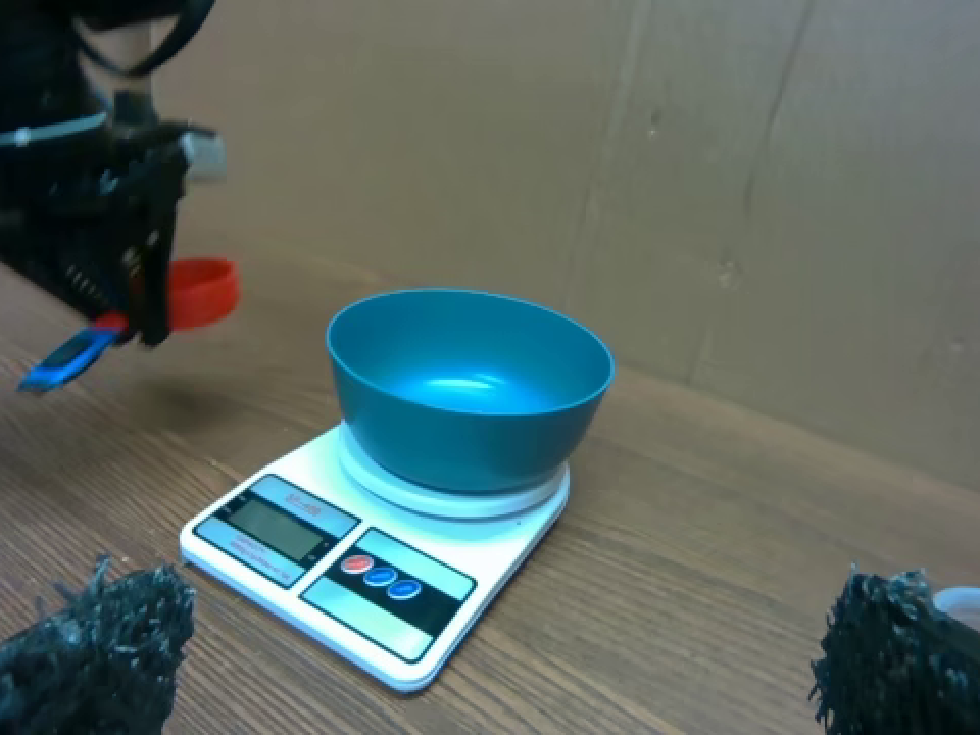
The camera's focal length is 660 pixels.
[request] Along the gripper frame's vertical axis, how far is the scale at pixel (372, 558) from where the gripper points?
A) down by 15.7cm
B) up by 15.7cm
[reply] A) down by 15.7cm
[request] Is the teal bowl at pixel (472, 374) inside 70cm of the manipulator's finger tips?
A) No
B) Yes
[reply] B) Yes
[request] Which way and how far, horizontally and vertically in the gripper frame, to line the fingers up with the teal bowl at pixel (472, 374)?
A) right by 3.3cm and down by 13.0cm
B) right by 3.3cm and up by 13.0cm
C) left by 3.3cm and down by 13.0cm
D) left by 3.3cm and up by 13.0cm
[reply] C) left by 3.3cm and down by 13.0cm
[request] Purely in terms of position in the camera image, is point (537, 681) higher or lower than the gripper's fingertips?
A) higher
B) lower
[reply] B) lower
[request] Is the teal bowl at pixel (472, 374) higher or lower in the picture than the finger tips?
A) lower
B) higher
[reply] B) higher
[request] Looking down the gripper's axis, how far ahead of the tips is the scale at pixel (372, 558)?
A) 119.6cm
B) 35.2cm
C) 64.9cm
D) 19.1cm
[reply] D) 19.1cm
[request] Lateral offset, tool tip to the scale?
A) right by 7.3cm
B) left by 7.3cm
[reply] B) left by 7.3cm
